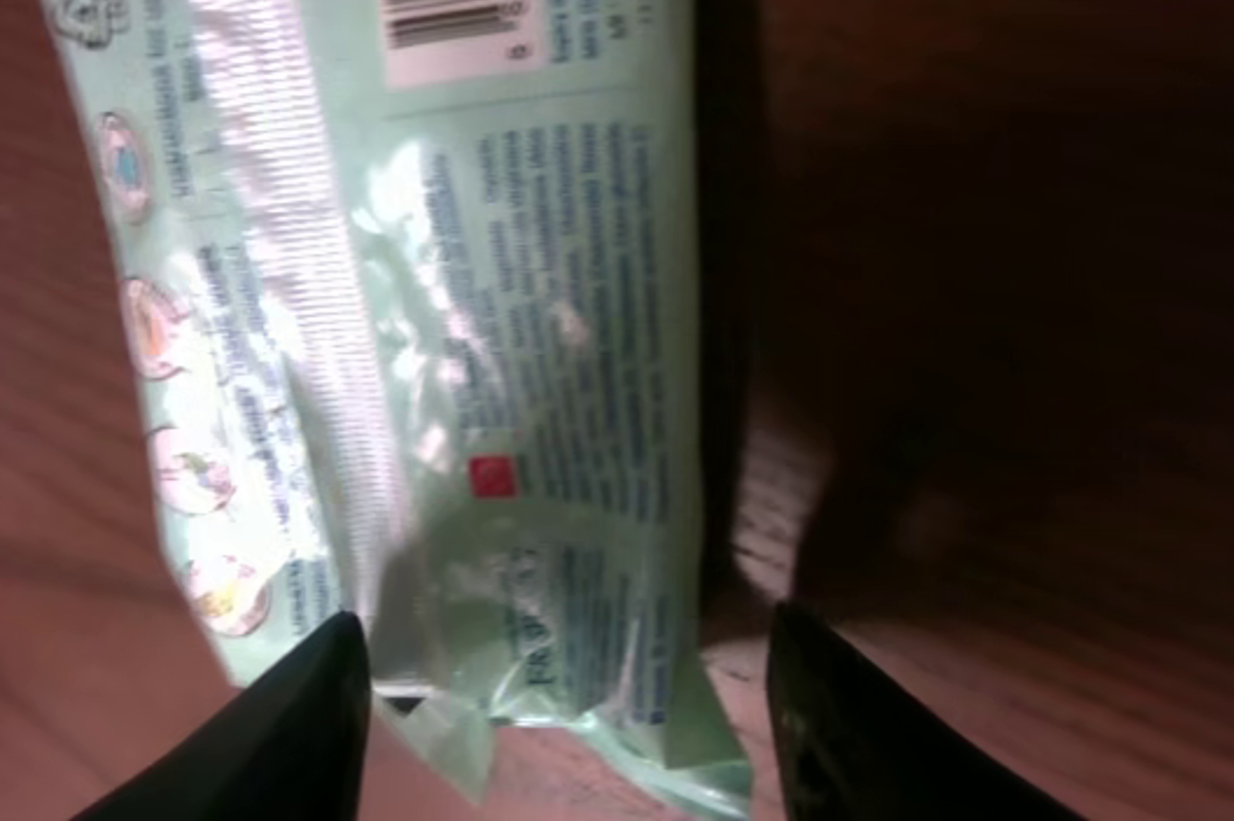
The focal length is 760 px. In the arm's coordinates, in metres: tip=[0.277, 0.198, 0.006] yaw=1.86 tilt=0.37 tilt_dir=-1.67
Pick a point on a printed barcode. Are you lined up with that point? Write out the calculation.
Printed barcode: at (460, 26)
Spot straight below the gripper: (553, 675)
Error right in the image ~ -0.006 m
Error up in the image ~ 0.074 m
Image right, in the arm's axes = (cos(yaw), sin(yaw)) = (cos(1.86), sin(1.86)) = (-0.285, 0.958)
Image up, in the arm's axes = (-sin(yaw), cos(yaw)) = (-0.958, -0.285)
Move = error right * image right + error up * image up = -0.006 * (-0.285, 0.958) + 0.074 * (-0.958, -0.285) = (-0.069, -0.027) m
Target = tip + move = (0.277, 0.198) + (-0.069, -0.027) = (0.208, 0.171) m
Distance to move = sqrt((-0.069)**2 + (-0.027)**2) = 0.074 m
Lined up (within 0.02 m)? 0.074 >= 0.02, so no
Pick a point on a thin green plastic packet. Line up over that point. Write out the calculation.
Thin green plastic packet: at (393, 159)
Spot straight below the gripper: (553, 675)
Error right in the image ~ -0.013 m
Error up in the image ~ 0.061 m
Image right, in the arm's axes = (cos(yaw), sin(yaw)) = (cos(1.86), sin(1.86)) = (-0.285, 0.958)
Image up, in the arm's axes = (-sin(yaw), cos(yaw)) = (-0.958, -0.285)
Move = error right * image right + error up * image up = -0.013 * (-0.285, 0.958) + 0.061 * (-0.958, -0.285) = (-0.055, -0.030) m
Target = tip + move = (0.277, 0.198) + (-0.055, -0.030) = (0.222, 0.168) m
Distance to move = sqrt((-0.055)**2 + (-0.030)**2) = 0.063 m
Lined up before moving (within 0.02 m)? 0.063 >= 0.02, so no
